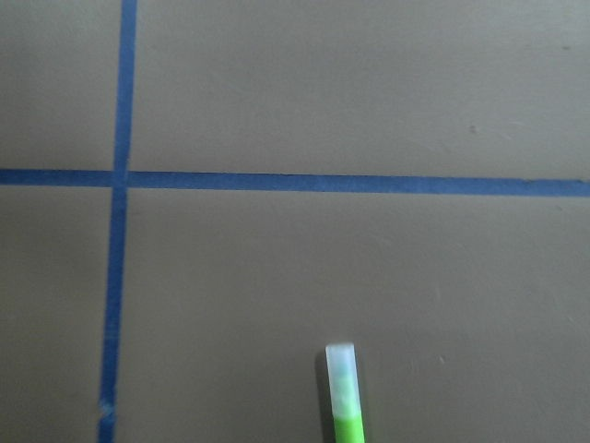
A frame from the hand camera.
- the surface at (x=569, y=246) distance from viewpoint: 24.0 centimetres
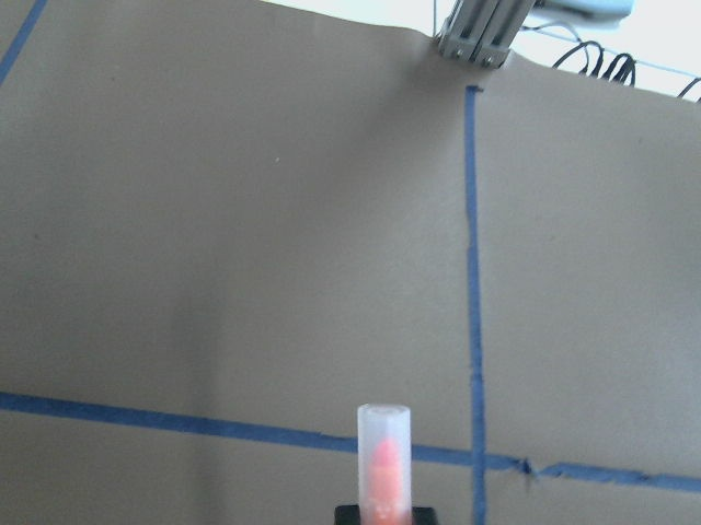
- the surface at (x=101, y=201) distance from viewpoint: 34.5 centimetres
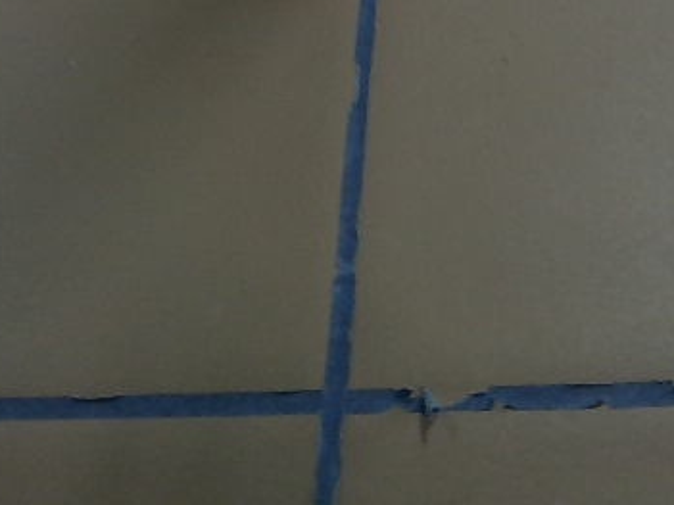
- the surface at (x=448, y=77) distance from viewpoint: 41.0 centimetres
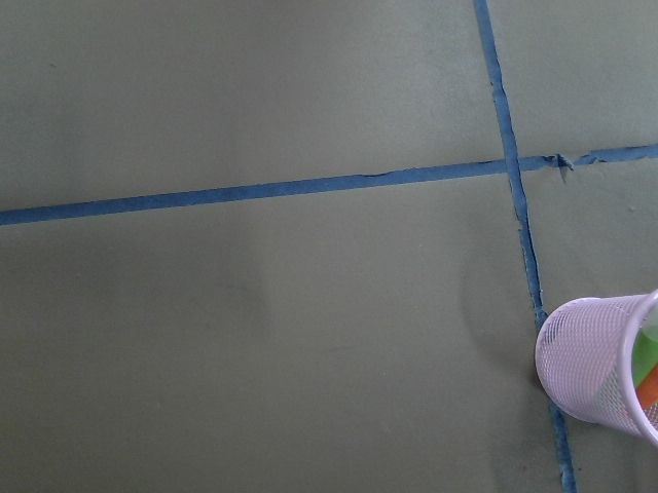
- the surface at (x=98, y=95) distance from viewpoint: 34.4 centimetres
